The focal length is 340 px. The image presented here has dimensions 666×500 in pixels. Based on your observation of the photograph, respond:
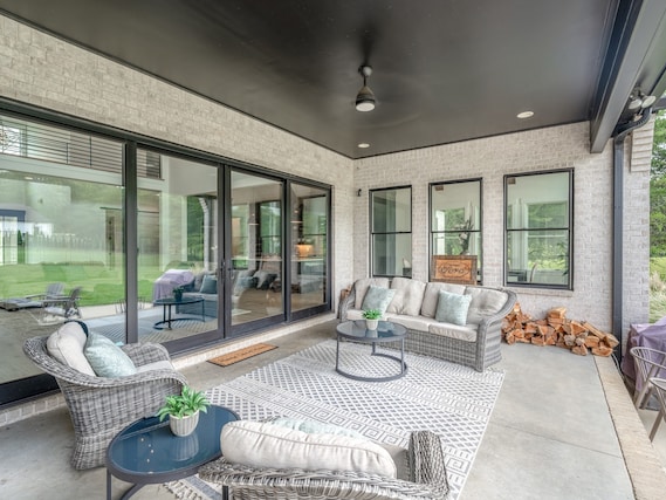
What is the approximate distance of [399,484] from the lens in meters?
1.13

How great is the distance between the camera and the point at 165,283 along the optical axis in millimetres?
4352

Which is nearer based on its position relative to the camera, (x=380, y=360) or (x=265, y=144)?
(x=380, y=360)

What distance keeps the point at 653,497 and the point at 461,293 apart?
289cm

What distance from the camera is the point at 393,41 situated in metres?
3.25

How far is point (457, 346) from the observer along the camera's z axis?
428 cm

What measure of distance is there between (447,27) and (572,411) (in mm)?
3685

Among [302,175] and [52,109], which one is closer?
[52,109]

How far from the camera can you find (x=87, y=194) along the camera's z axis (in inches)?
141

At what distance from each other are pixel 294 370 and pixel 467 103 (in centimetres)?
422

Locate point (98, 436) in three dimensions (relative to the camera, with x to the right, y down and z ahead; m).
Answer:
(-1.59, 1.26, 2.33)

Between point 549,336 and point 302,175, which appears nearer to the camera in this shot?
point 549,336

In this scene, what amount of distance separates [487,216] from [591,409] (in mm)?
3594

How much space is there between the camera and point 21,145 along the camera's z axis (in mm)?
3140

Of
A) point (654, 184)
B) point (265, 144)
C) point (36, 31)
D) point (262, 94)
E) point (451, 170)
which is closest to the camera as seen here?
point (36, 31)

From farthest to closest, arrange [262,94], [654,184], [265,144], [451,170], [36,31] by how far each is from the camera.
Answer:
1. [654,184]
2. [451,170]
3. [265,144]
4. [262,94]
5. [36,31]

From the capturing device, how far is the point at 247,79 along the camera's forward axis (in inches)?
159

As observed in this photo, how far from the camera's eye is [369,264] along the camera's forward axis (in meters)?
7.42

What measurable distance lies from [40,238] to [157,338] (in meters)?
1.63

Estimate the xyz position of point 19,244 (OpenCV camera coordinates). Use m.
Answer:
(-2.86, -0.05, 3.14)

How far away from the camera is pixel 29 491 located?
2.11 metres

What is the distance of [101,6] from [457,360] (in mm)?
5066

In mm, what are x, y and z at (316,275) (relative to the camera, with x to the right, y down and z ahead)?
(-323, 517, 6833)
